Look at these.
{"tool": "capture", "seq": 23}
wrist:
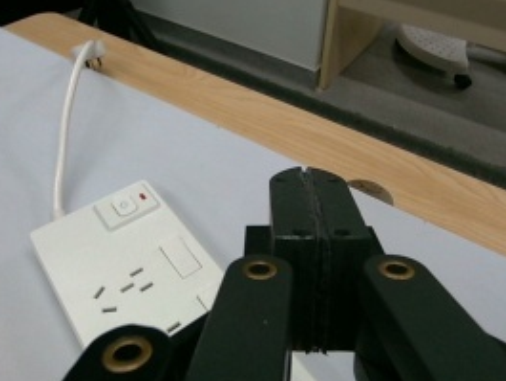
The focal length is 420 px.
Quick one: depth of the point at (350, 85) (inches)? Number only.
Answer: 62.9
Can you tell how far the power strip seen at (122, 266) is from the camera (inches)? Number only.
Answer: 10.1
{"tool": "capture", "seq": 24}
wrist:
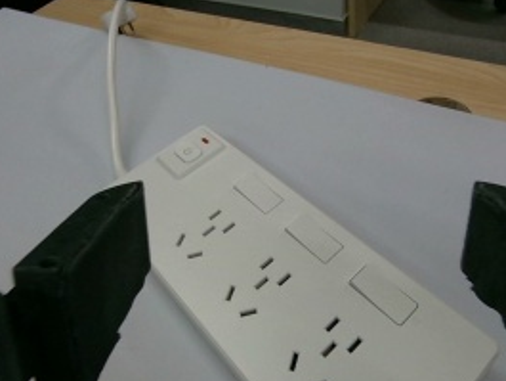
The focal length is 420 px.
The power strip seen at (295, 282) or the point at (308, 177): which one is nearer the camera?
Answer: power strip seen at (295, 282)
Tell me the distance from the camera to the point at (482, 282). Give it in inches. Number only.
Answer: 3.6
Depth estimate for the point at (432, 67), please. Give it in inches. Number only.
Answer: 14.2
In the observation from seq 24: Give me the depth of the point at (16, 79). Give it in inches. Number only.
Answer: 16.4
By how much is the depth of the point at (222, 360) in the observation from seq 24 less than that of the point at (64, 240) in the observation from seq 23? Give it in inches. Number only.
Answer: 2.5
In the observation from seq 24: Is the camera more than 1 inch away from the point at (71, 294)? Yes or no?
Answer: Yes
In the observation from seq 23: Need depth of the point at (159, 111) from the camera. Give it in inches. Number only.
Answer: 16.0
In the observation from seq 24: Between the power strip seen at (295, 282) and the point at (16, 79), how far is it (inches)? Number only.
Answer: 14.6
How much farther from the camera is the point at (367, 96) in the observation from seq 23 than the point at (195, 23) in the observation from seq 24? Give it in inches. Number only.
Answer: 42.0
